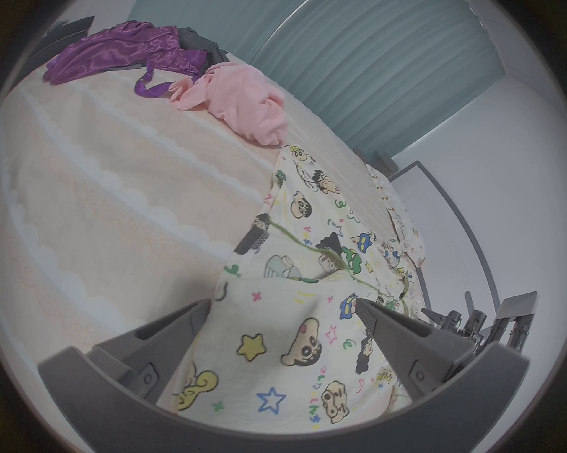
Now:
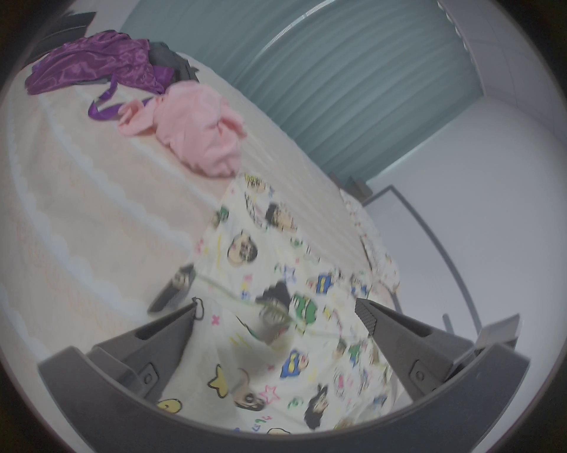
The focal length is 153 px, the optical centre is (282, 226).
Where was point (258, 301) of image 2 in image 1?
[317, 248]
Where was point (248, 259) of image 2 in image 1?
[305, 214]
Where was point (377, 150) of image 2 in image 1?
[401, 124]
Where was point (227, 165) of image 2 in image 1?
[277, 135]
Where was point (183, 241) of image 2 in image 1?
[255, 196]
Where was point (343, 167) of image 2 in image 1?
[368, 141]
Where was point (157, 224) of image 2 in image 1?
[231, 181]
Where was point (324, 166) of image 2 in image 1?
[349, 141]
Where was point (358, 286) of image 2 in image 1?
[390, 251]
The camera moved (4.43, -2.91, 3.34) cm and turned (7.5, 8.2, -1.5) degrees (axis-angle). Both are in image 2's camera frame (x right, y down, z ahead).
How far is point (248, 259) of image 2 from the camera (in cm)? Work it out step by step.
Same point in image 1: (305, 214)
Lens distortion: small
With the camera's turn undone = (305, 214) rotated by (-7.5, -8.2, 1.5) degrees = (283, 234)
Shift in x = 283 - 248 = 35 px
Pixels from centre = 283 - 282 = 1 px
Depth = (focal length * move right - pixels from centre * move ahead) / shift = (153 * 4.43 - 1 * 3.34) / 35 = (677.79 - 3.34) / 35 = 674.45 / 35 = 19.3 cm
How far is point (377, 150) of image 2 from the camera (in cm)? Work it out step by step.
Same point in image 1: (401, 124)
Lens distortion: too large to triangulate
Depth ≈ 136.0 cm
